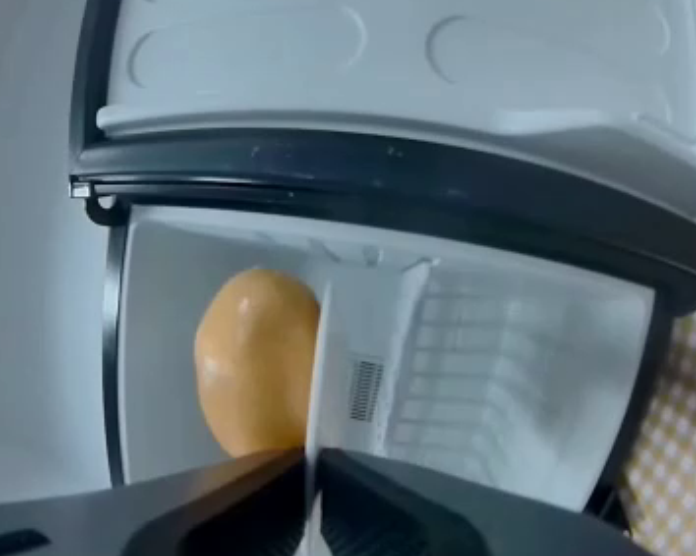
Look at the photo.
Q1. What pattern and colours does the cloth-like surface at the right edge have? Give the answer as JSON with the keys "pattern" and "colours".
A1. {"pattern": "checked", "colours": ["yellow", "white"]}

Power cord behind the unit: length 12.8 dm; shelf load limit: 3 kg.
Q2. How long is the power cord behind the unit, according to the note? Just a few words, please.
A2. 12.8 dm

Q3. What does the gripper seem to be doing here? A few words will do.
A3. Reaching into an open compartment

Q4. Say the depth of the point at <354, 344>. Report lengths in inches. Answer in a sentence.
A4. The distance between the lens and the point at <354, 344> is 15.3 inches.

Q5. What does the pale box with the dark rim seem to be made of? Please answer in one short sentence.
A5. It seems to be made of plastic.

